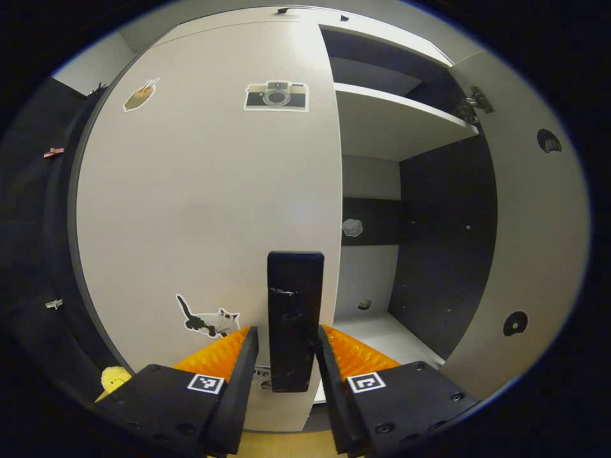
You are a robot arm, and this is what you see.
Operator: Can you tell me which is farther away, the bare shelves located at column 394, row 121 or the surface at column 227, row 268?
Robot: The bare shelves located at column 394, row 121
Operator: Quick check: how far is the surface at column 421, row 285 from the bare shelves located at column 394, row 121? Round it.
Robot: Approx. 35 cm
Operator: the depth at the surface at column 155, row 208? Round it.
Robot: Approx. 12 cm
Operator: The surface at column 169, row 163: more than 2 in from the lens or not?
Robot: Yes
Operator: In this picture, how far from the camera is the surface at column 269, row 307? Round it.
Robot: Approx. 10 cm
